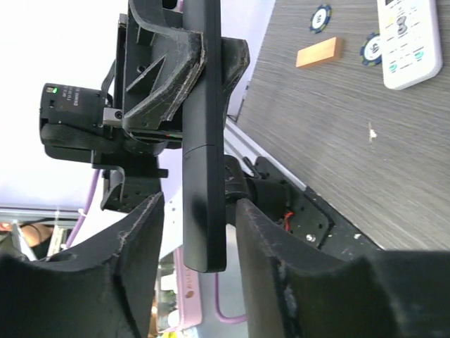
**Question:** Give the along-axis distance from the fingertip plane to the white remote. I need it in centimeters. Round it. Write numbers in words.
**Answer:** twenty-one centimetres

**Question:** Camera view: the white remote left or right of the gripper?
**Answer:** right

